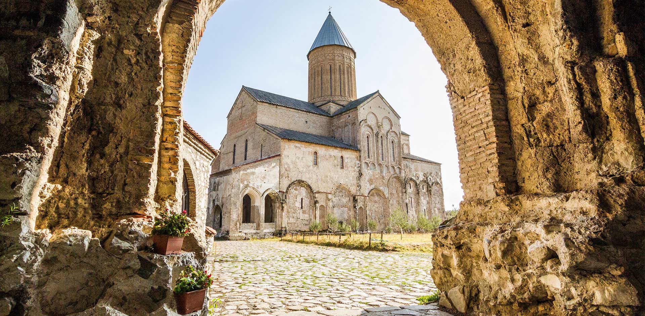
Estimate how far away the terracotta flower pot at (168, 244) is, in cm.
271.5
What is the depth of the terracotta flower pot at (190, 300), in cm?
266.8
